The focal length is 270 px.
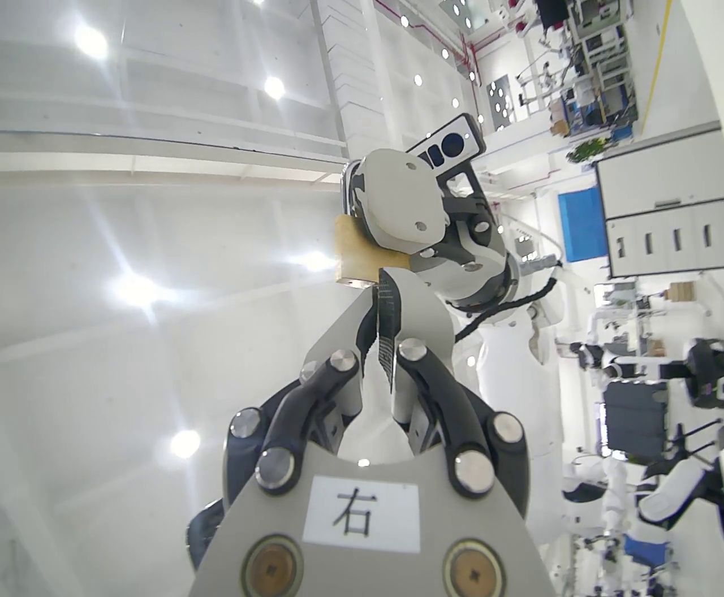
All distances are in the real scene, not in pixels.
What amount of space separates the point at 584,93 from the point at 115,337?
780.3 centimetres

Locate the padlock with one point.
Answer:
(353, 251)

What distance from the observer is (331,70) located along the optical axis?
4961 millimetres

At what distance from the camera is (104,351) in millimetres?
2913

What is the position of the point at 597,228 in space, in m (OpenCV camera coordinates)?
(1.656, -0.381, 1.801)

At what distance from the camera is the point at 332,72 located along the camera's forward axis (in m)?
4.960

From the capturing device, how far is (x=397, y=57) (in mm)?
6115

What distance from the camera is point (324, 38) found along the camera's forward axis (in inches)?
191.94

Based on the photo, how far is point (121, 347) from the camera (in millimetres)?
3012

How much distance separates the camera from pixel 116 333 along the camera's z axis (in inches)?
117.79

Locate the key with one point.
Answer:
(375, 285)

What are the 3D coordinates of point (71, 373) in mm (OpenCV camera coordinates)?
(-3211, 1005, 2715)

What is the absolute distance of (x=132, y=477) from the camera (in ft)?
9.519
